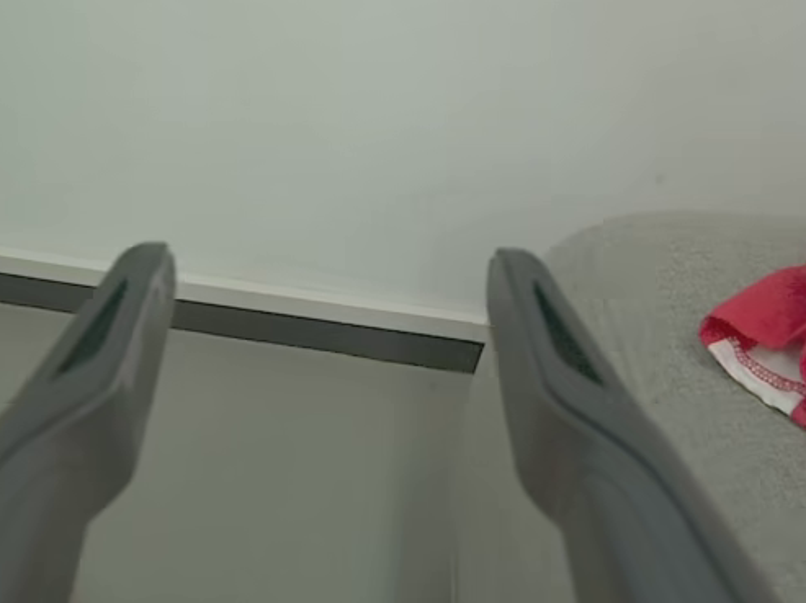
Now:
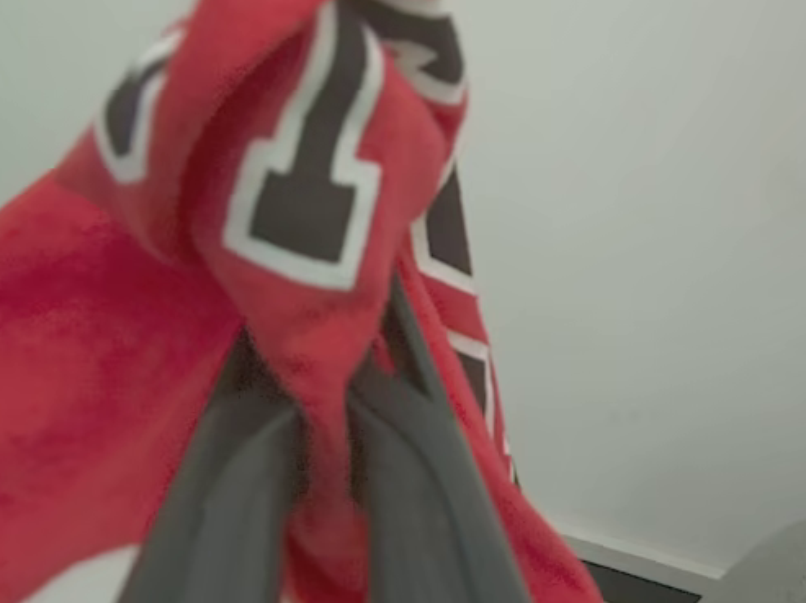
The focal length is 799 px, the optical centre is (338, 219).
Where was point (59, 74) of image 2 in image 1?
out of view
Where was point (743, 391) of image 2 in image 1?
[531, 151]
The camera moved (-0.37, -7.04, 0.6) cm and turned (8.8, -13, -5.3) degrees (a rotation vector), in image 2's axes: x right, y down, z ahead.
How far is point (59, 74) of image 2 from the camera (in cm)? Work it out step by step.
In image 1: out of view, so can't triangulate
Estimated depth ≈ 75.7 cm
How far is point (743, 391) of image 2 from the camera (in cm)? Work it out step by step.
In image 1: (531, 151)
Lens distortion: small
Without the rotation = (531, 151) rotated by (-8.8, 13, 5.3) degrees = (738, 302)
Disparity in y = 302 - 391 = -89 px
Pixels from centre = 302 - 219 = 83 px
Depth = (focal length · move down - pixels from centre · move ahead) / disparity = (799 · (-7.04) - 83 · 0.6) / (-89) = (-5624.96 - 49.8) / (-89) = -5674.76 / (-89) = 63.8 cm
